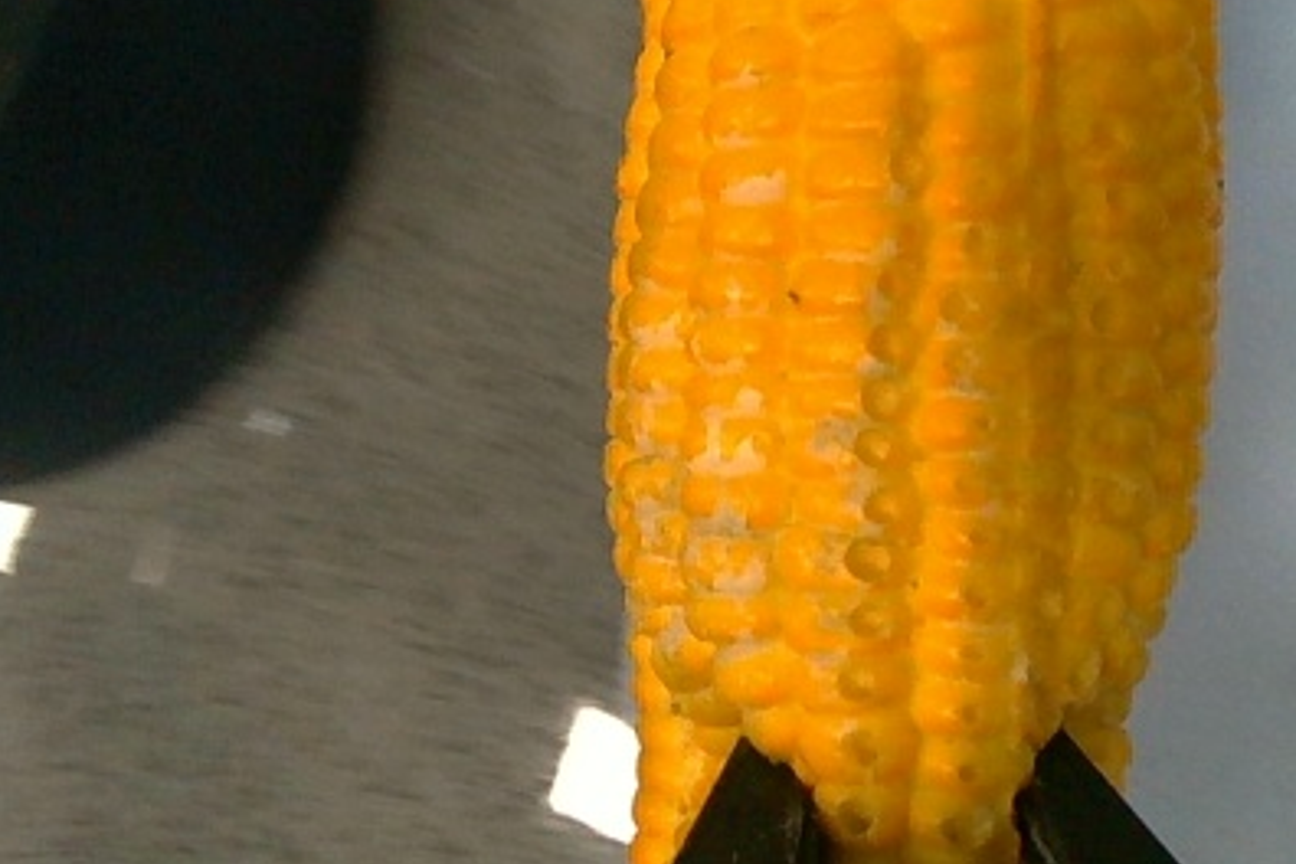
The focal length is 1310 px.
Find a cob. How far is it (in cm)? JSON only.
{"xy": [918, 230], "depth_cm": 8.5}
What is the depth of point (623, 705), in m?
0.22
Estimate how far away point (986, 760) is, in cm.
8.3
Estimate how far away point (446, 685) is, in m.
0.22
